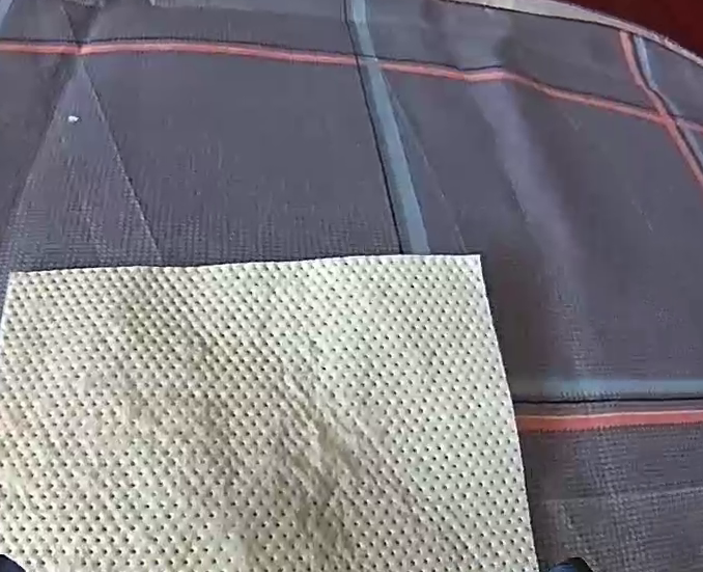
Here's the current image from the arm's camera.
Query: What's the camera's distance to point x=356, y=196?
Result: Around 0.210 m.
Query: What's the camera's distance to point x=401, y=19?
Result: Around 0.292 m.
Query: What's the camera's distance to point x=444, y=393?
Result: Around 0.162 m.
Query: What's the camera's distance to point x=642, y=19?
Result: Around 0.599 m.
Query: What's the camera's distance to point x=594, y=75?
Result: Around 0.309 m.
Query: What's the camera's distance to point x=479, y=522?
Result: Around 0.147 m.
